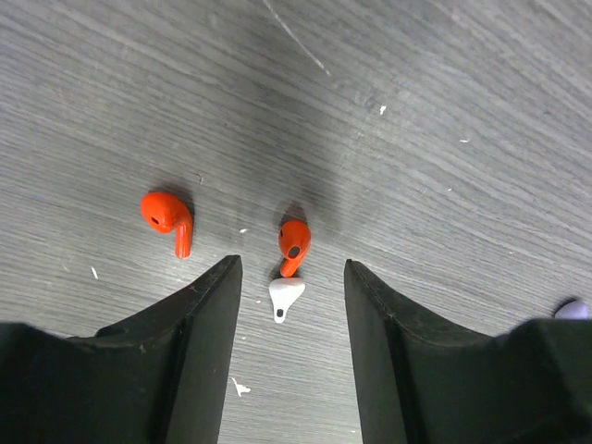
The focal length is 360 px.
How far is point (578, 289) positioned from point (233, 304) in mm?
195

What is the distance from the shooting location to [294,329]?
7.79 inches

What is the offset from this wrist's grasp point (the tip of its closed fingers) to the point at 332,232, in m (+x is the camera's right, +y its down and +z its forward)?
(0.018, -0.013, 0.010)

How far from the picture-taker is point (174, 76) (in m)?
0.114

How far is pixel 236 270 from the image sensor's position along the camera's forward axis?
13.9 centimetres

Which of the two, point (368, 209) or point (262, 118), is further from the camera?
point (368, 209)

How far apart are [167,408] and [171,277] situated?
0.104 metres

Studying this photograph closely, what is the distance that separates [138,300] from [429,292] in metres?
0.147

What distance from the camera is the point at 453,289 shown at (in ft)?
0.626

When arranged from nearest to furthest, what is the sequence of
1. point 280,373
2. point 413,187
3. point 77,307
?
point 413,187
point 77,307
point 280,373

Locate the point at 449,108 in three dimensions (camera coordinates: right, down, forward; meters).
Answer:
(0.055, -0.042, 0.130)

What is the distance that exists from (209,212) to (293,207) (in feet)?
0.112

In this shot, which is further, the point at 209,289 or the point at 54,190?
the point at 54,190

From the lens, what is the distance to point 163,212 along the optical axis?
132 millimetres

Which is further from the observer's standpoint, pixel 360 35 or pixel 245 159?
pixel 245 159

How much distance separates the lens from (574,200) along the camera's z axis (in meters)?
0.162

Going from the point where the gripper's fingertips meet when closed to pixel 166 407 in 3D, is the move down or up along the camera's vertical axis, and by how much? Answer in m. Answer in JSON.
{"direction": "down", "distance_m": 0.017}

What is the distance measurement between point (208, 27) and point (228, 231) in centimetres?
7.7

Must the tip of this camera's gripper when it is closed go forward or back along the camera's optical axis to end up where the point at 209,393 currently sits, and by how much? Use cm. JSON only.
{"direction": "back", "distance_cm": 5.2}

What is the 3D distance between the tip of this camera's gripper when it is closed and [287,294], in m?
0.025

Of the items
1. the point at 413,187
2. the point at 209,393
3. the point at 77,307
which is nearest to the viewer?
the point at 209,393

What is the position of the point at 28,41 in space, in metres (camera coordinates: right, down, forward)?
(-0.078, -0.053, 0.104)

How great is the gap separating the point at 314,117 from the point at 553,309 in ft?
0.621

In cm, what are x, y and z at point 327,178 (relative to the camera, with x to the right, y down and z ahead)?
(1.2, -1.8, 14.3)

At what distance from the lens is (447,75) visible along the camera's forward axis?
0.123 meters

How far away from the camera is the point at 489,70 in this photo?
0.123 meters

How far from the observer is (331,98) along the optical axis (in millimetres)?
124
